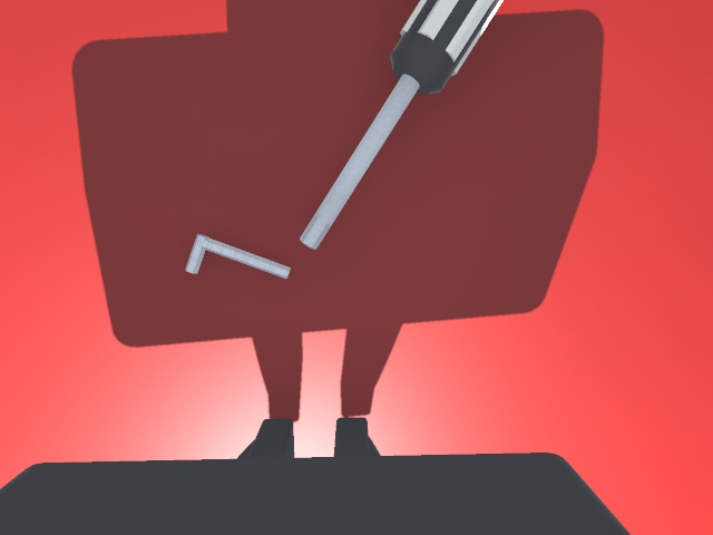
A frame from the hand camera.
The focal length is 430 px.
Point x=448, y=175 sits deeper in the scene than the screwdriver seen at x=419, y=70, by 2.4 cm.
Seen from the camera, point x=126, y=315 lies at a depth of 15.4 cm.
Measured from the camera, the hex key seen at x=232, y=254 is 15.0 cm away.
